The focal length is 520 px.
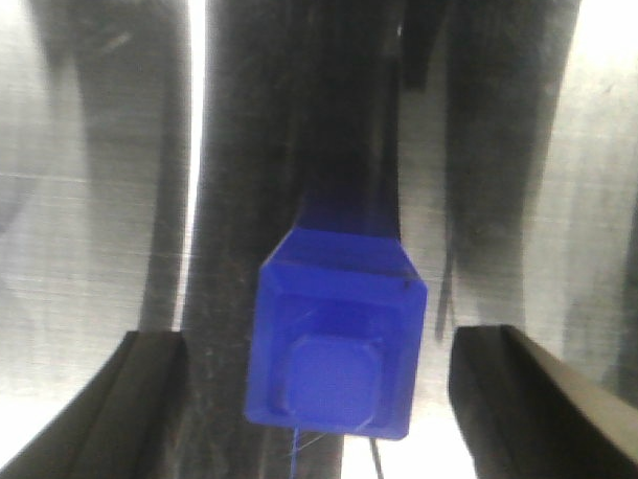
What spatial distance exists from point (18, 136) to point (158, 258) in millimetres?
72

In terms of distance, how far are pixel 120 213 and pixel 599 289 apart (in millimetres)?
185

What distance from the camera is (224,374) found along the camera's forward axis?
20.8cm

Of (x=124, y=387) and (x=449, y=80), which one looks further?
(x=449, y=80)

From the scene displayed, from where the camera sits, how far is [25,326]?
8.32 inches

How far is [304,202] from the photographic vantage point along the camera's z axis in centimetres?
19.7

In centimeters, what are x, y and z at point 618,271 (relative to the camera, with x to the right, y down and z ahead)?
(11.2, 1.2, 19.6)

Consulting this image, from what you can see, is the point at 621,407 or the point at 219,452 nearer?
the point at 621,407

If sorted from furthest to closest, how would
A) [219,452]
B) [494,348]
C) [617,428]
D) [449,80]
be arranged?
[219,452] > [449,80] > [494,348] > [617,428]

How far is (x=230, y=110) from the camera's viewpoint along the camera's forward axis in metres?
0.195

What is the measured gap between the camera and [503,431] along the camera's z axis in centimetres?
8.5

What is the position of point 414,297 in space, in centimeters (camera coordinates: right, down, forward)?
(2.5, 1.5, 13.6)

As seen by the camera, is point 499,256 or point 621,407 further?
point 499,256

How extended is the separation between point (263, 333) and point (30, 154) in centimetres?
13.5

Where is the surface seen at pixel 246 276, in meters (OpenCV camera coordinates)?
(-0.028, 0.014, 0.202)

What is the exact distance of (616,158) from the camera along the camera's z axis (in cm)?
19.0

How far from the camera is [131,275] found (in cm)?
20.6

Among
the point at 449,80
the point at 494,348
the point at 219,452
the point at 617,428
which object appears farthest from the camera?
the point at 219,452

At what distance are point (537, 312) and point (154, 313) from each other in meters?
0.148

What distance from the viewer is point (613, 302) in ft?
0.648

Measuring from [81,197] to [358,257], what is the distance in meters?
0.116

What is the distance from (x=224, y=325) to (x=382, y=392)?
91 millimetres

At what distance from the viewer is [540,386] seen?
0.089 metres
